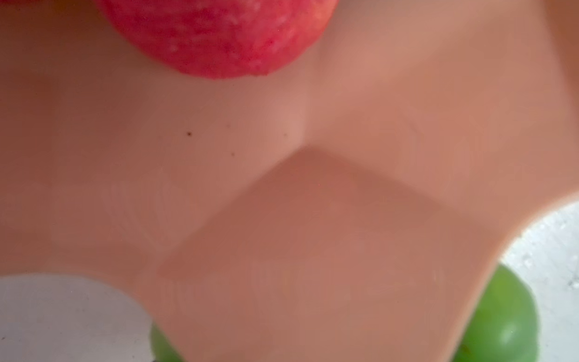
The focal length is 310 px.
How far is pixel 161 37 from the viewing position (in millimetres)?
59

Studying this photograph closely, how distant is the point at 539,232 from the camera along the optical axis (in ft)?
0.347

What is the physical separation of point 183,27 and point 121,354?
12.5 centimetres

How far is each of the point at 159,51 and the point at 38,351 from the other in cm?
13.5

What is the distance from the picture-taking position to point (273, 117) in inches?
3.36

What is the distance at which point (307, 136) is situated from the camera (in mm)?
82

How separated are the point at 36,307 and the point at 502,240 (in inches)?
6.36

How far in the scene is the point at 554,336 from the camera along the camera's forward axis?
0.111 m

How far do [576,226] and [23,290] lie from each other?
0.682 ft

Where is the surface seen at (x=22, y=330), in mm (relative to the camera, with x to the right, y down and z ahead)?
(-106, 55, 133)

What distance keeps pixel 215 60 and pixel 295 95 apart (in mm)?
28

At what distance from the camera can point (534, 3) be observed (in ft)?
0.226

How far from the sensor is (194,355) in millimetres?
54

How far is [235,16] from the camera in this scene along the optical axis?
5.6 centimetres

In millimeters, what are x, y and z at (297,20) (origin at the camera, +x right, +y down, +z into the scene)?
(2, -31, 63)

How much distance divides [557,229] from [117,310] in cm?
16.6

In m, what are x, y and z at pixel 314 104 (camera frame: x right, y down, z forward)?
(0.007, -0.020, 0.085)

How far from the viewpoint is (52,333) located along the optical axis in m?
0.131
